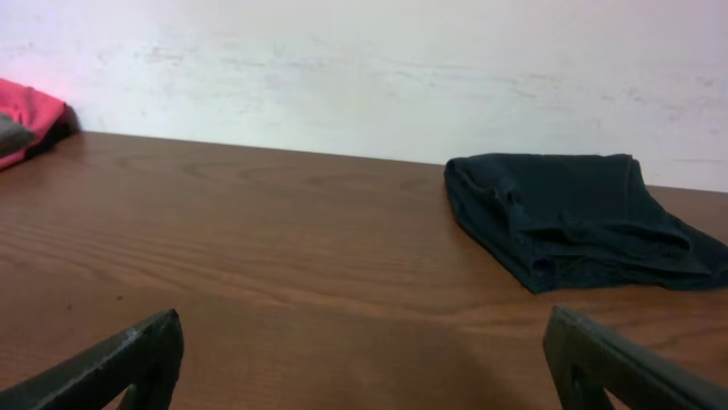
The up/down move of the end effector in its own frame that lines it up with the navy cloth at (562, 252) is 13 cm down.
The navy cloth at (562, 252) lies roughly 34 cm from the fingertips.
